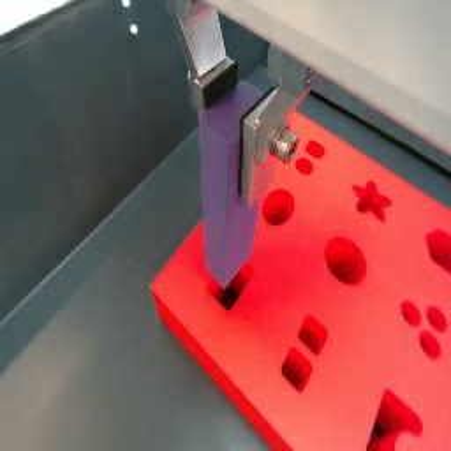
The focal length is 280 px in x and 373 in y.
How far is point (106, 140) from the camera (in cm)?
28.7
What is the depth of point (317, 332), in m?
0.217
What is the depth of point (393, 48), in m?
0.060
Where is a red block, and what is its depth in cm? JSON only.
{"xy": [333, 333], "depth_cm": 20.9}
